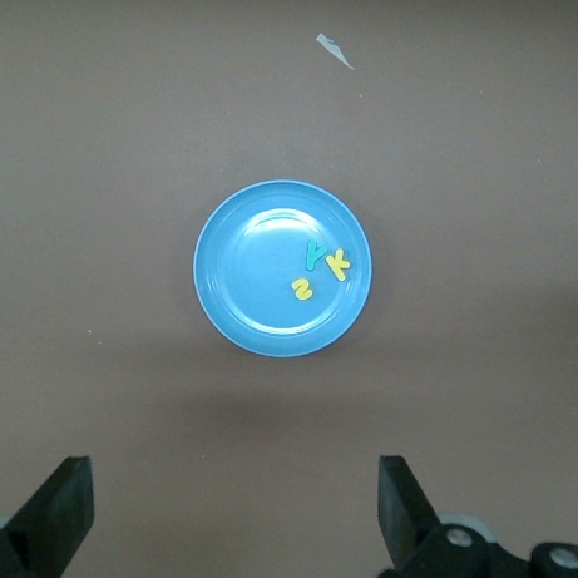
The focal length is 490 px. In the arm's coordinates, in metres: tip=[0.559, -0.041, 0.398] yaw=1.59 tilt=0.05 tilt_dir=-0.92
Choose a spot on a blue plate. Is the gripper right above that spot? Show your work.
Blue plate: pixel (278, 289)
Where the gripper would land: (271, 296)
Error right in the image ≈ 0.009 m
Error up in the image ≈ 0.008 m
Image right, in the arm's axes = (cos(yaw), sin(yaw)) = (cos(1.59), sin(1.59)) = (-0.019, 1.000)
Image up, in the arm's axes = (-sin(yaw), cos(yaw)) = (-1.000, -0.019)
Move = error right * image right + error up * image up = 0.009 * (-0.019, 1.000) + 0.008 * (-1.000, -0.019) = (-0.008, 0.009) m
New position = tip + move = (0.559, -0.041) + (-0.008, 0.009) = (0.551, -0.032) m
Distance to move = sqrt((-0.008)^2 + 0.009^2) = 0.012 m
Lined up (within 0.02 m)? 0.012 < 0.02, so yes
